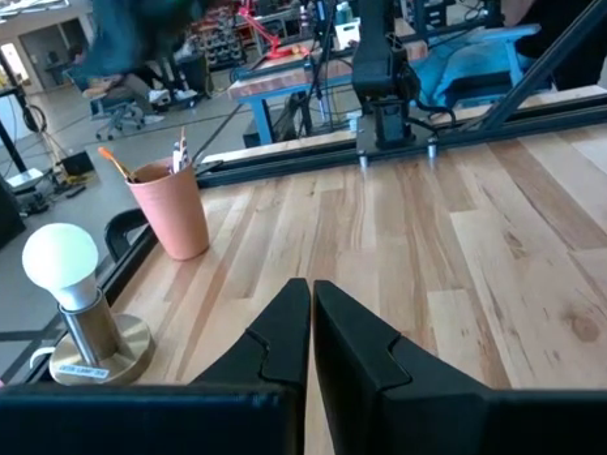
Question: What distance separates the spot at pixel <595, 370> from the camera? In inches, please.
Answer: ~12.0 in

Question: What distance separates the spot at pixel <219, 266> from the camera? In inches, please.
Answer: ~20.8 in

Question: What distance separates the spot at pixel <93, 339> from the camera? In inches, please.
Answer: ~14.5 in

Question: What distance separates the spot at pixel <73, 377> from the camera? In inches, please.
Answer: ~14.3 in

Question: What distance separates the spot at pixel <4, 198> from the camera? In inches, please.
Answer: ~118.1 in

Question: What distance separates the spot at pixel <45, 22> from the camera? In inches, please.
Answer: ~177.9 in

